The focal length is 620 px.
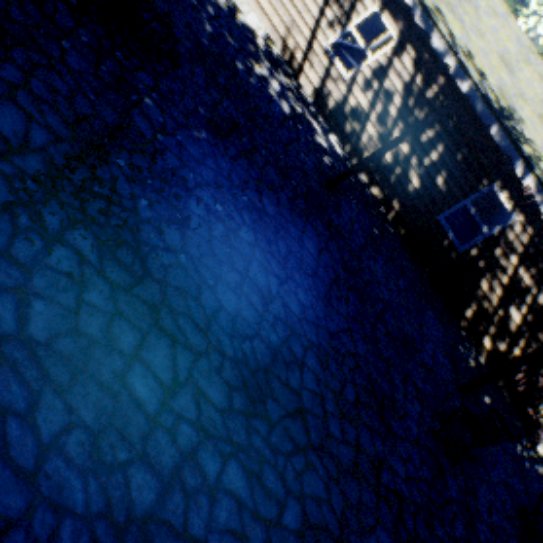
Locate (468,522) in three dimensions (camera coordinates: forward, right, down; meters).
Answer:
(9.49, 2.90, 3.59)

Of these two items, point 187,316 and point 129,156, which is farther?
point 129,156

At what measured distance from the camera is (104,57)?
25.0 feet

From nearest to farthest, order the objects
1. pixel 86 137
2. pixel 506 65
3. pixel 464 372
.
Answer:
pixel 86 137 < pixel 464 372 < pixel 506 65

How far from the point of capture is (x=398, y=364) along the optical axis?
1044cm

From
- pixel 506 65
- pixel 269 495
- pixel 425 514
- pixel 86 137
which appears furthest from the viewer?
pixel 506 65

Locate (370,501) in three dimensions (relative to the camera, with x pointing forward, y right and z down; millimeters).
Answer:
(7534, 1171, 2580)

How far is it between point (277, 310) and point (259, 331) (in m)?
0.67

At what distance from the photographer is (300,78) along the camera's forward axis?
14.9 metres

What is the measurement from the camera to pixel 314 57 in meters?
14.6

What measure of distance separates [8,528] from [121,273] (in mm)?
2415

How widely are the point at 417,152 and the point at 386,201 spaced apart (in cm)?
142

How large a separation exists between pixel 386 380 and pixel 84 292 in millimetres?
5618

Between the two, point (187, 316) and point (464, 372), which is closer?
point (187, 316)

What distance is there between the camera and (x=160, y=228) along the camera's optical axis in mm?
6722

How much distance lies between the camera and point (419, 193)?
48.2 ft

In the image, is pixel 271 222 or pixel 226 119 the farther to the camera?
pixel 226 119

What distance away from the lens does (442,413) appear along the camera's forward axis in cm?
1100

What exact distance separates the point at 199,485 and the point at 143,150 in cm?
370

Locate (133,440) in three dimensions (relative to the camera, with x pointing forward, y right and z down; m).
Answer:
(5.09, -1.03, 1.25)

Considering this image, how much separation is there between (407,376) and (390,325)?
0.98 metres

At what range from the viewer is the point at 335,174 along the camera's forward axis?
13242 mm

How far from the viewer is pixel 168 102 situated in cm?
845
